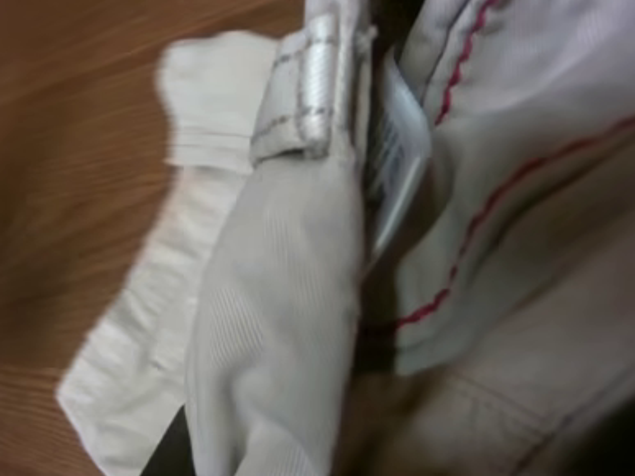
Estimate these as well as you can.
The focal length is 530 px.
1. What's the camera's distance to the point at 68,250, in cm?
35.4 centimetres
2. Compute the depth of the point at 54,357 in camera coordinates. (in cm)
35.4 centimetres
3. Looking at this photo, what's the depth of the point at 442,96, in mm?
216 millimetres
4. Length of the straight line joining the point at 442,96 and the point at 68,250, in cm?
26.9 centimetres
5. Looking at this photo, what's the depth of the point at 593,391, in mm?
209 millimetres
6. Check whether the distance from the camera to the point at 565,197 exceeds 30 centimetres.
no
